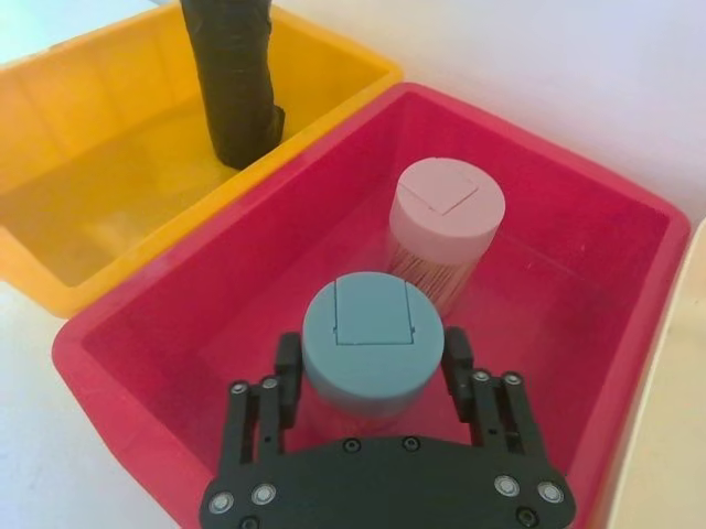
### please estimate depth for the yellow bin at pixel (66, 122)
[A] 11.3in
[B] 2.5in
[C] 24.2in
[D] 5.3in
[A]

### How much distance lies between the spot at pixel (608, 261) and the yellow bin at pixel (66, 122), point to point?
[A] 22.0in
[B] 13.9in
[B]

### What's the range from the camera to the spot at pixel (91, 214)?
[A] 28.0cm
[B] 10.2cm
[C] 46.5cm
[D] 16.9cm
[A]

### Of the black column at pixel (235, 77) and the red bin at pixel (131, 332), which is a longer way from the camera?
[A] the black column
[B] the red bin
[A]

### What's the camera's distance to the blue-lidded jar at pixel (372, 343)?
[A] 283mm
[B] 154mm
[B]

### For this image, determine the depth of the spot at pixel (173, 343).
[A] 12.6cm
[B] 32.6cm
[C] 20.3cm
[C]

